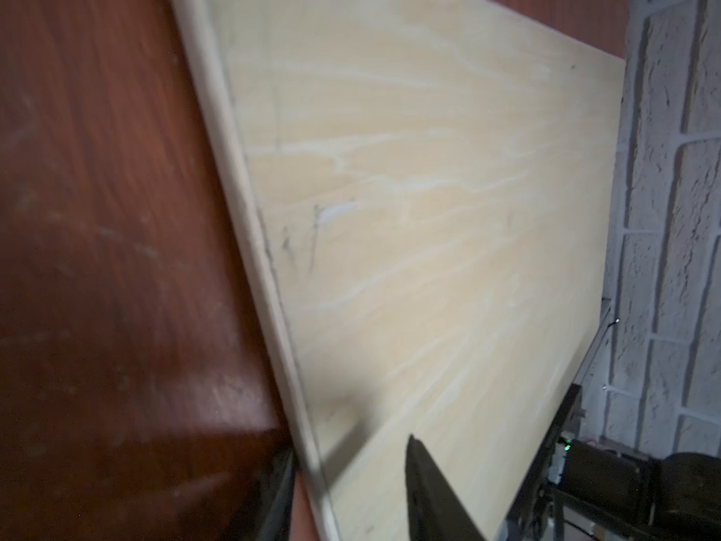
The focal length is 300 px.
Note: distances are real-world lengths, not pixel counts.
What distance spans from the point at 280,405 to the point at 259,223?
52 millimetres

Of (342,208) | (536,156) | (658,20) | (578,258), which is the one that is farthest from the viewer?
(658,20)

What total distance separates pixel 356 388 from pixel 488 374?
0.10 meters

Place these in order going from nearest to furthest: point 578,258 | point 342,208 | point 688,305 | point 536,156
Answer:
point 342,208
point 536,156
point 578,258
point 688,305

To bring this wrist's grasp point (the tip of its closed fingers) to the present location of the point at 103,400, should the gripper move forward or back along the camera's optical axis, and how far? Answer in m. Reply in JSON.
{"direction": "back", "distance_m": 0.031}

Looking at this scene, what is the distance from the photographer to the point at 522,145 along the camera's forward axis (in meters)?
0.17

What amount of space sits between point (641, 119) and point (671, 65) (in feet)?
0.21

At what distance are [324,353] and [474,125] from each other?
0.11 metres

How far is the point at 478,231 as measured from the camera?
0.14 meters

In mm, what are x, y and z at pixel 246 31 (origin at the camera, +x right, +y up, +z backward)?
(-25, 49, -67)

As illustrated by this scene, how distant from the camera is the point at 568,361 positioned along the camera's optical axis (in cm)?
32.7

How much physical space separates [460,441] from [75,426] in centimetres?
15.9

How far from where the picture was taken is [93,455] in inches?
2.45

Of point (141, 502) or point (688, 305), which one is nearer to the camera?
point (141, 502)

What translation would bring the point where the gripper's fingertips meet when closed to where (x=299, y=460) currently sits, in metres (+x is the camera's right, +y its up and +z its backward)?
(-0.017, -0.005, -0.002)

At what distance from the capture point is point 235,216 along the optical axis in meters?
0.07

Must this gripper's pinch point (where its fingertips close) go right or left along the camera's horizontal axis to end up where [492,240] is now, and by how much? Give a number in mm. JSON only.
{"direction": "right", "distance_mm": 68}

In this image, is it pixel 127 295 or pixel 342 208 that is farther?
pixel 342 208

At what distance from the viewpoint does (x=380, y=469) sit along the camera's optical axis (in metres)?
0.12

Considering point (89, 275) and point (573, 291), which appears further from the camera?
point (573, 291)

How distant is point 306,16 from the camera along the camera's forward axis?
7.4 cm

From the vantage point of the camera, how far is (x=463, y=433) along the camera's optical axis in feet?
0.52

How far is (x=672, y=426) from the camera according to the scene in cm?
54.6

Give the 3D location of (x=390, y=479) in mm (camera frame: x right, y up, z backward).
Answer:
(12, -81, -124)

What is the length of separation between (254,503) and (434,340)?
84mm

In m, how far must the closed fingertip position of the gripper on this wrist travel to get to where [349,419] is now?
0.01

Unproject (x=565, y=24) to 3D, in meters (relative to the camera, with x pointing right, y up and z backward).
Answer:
(0.132, 0.148, -0.201)
